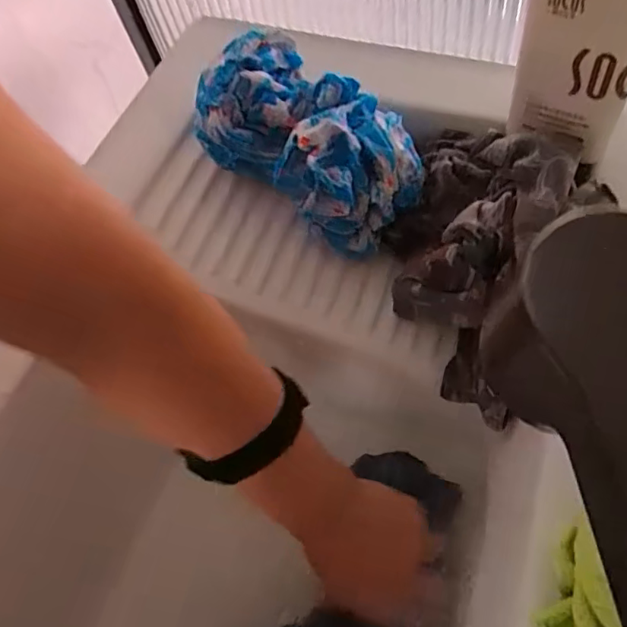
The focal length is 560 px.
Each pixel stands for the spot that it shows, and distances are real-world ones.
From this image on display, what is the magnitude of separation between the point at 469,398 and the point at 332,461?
113 millimetres

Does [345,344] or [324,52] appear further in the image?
[324,52]

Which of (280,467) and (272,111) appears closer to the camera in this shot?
(280,467)

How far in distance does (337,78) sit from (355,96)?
0.019m

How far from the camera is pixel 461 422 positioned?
1.427 feet

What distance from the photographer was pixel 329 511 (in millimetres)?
385

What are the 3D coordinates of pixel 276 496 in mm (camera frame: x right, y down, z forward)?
(-21, 117, 368)

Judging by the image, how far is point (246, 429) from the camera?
30.5 cm

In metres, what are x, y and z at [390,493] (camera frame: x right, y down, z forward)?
(0.058, 0.128, 0.400)

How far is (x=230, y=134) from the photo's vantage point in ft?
1.379

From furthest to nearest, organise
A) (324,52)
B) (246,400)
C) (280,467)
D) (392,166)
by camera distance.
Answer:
1. (324,52)
2. (392,166)
3. (280,467)
4. (246,400)

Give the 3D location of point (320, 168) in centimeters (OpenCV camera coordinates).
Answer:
(0.7, -9.9, 38.3)

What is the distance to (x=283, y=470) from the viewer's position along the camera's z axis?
1.199 ft

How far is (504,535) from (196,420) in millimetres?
229

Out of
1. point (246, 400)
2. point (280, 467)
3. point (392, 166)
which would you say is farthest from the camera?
point (392, 166)

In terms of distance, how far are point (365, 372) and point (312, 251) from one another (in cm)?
10.2

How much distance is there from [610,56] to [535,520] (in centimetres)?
30.5

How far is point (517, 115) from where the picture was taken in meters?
0.392

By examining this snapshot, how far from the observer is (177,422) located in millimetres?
306

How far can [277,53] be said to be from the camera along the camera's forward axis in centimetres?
42.6

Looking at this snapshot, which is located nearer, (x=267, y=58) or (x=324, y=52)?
(x=267, y=58)

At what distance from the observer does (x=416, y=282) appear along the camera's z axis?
37.5cm

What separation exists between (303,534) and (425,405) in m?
0.134
